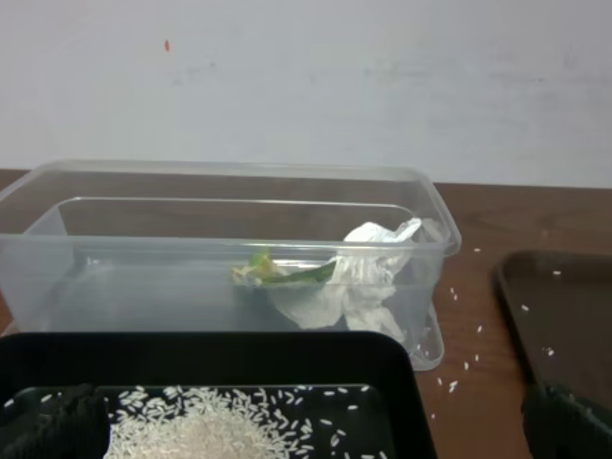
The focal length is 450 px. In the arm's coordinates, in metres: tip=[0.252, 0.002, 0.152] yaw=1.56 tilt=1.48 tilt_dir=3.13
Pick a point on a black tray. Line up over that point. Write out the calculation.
Black tray: pixel (24, 365)
Where the gripper would land: below the picture
Error right in the picture ≈ -0.183 m
Error up in the picture ≈ 0.142 m
Picture right, in the arm's axes = (cos(yaw), sin(yaw)) = (cos(1.56), sin(1.56)) = (0.011, 1.000)
Picture up, in the arm's axes = (-sin(yaw), cos(yaw)) = (-1.000, 0.011)
Move = error right × picture right + error up × picture up = -0.183 × (0.011, 1.000) + 0.142 × (-1.000, 0.011) = (-0.144, -0.181) m
Target = tip + move = (0.252, 0.002) + (-0.144, -0.181) = (0.108, -0.179) m
Length of the move = √((-0.144)² + (-0.181)²) = 0.231 m
Lined up already (within 0.02 m)? 0.231 ≥ 0.02, so no
